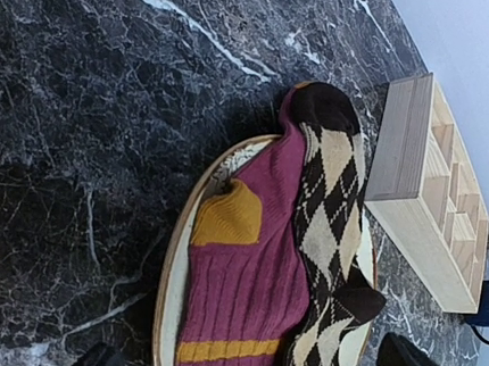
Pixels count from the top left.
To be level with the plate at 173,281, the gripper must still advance 68 mm.
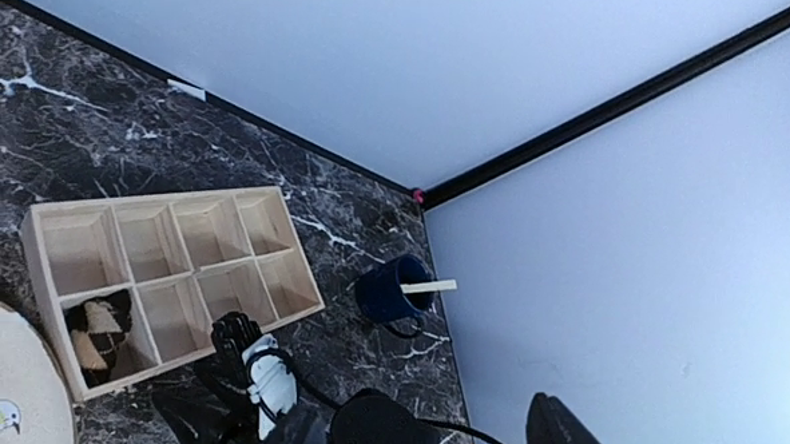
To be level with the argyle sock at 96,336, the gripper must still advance 155 mm.
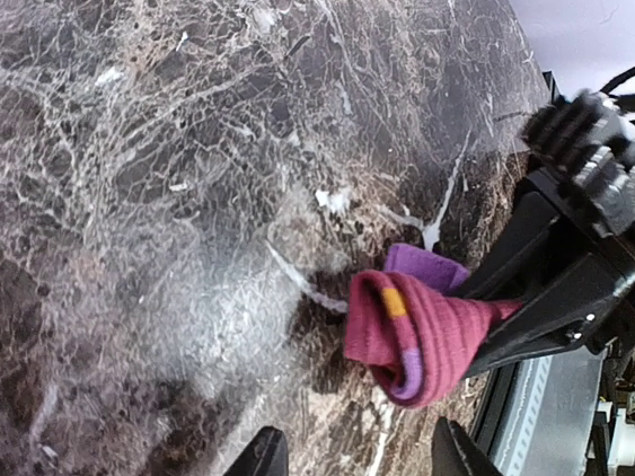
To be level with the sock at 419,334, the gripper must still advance 38 mm.
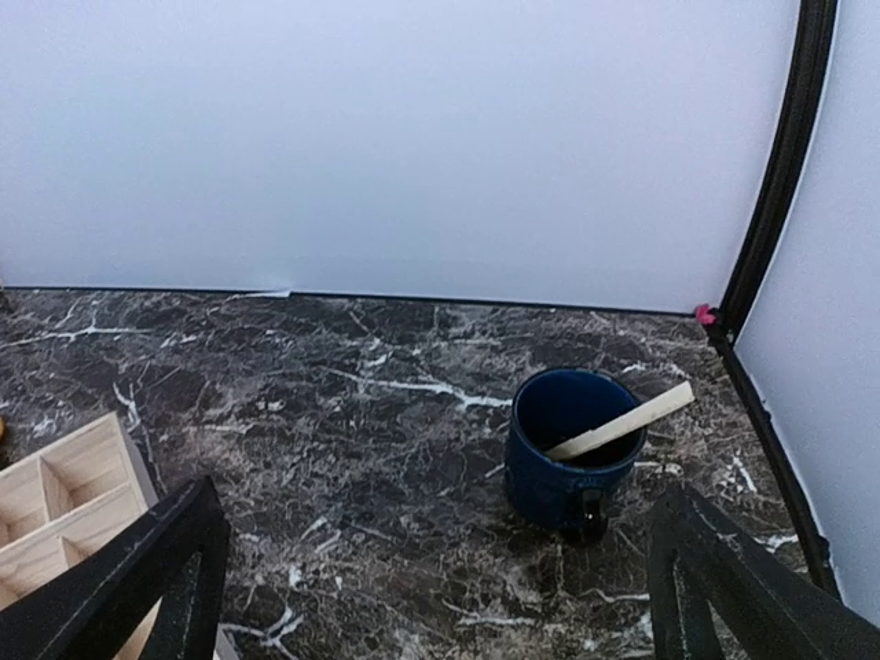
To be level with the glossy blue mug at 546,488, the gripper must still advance 123 mm.
